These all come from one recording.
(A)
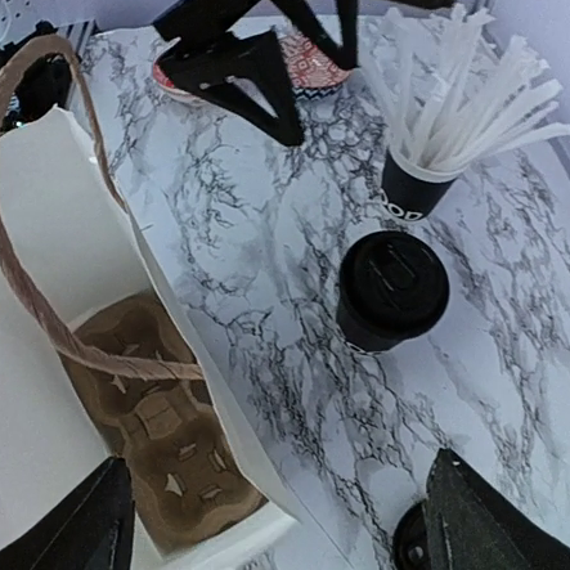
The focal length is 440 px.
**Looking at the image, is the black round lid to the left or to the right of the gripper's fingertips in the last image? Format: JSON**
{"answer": "right"}

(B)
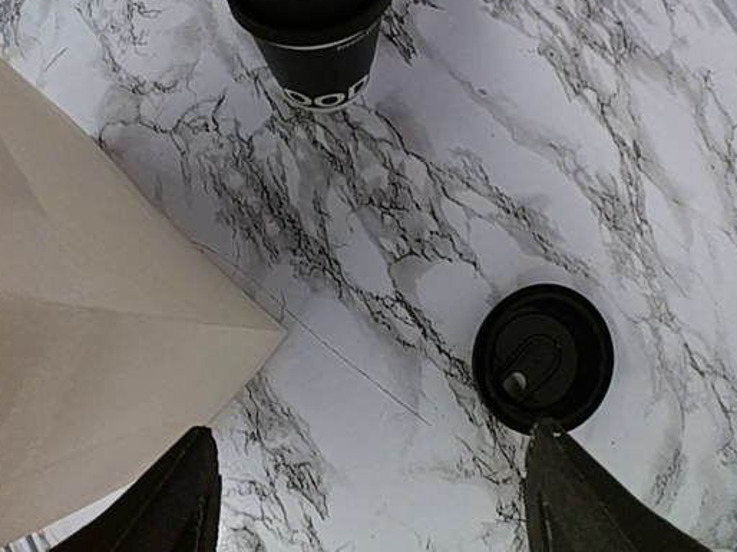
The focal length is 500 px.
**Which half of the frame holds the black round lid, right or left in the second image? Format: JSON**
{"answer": "right"}

